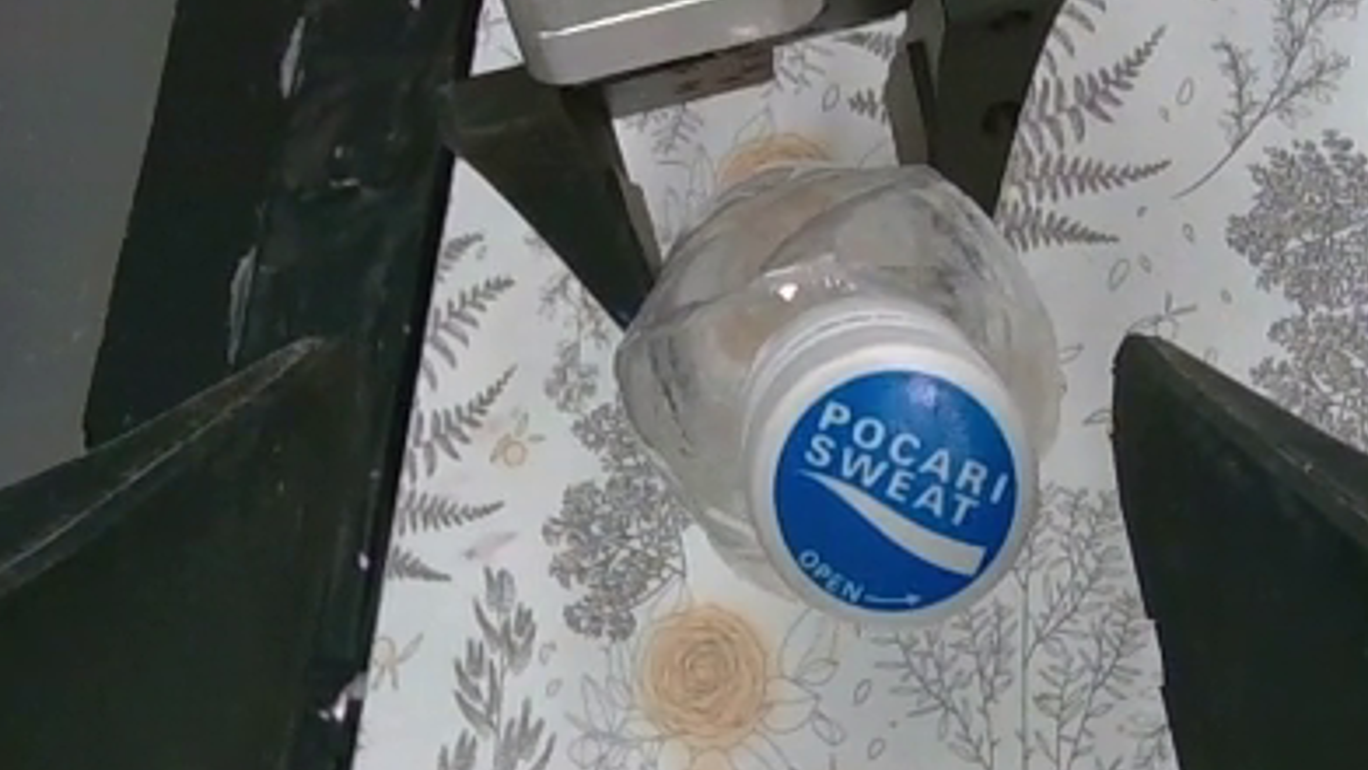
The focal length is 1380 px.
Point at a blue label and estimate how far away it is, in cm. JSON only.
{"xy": [893, 477], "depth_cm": 13.7}
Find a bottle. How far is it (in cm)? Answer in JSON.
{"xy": [837, 358], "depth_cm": 13.8}
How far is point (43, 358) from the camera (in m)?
0.49
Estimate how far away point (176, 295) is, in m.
0.48
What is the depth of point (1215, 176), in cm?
40.5
